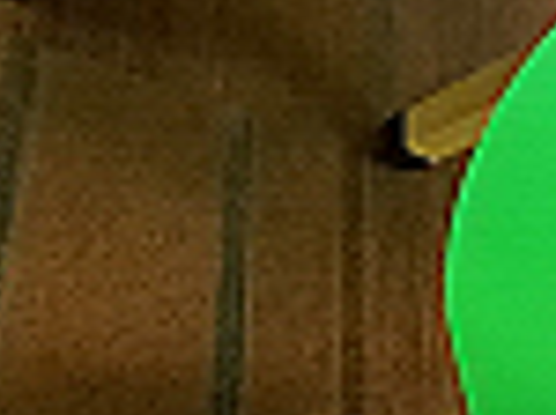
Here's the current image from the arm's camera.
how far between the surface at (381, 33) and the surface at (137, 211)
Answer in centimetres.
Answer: roughly 60.9 centimetres
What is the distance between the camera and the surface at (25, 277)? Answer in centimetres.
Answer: 86.9 centimetres.
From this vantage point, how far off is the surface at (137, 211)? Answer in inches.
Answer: 37.6 inches from the camera.
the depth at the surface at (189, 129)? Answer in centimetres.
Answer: The depth is 102.5 centimetres.
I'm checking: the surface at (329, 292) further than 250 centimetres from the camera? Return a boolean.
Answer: false
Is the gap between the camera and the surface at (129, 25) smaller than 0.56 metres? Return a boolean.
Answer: false
